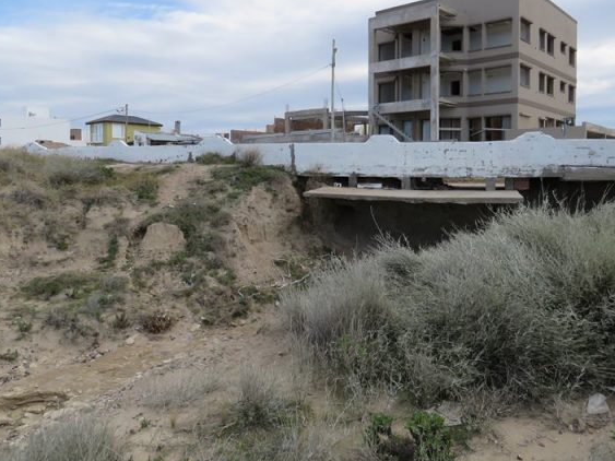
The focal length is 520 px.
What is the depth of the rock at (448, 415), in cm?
410.5
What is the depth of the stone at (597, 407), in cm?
392.8
